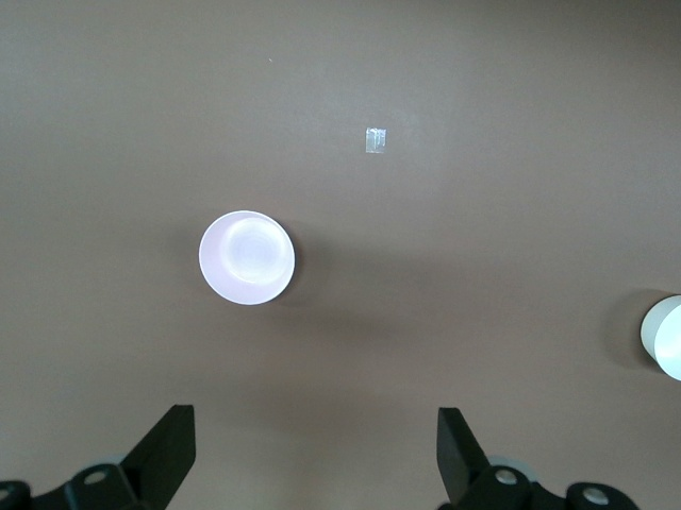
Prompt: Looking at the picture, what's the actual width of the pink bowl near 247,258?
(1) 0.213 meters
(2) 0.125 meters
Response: (2)

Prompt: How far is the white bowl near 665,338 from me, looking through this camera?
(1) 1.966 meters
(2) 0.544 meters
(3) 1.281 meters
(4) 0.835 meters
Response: (2)

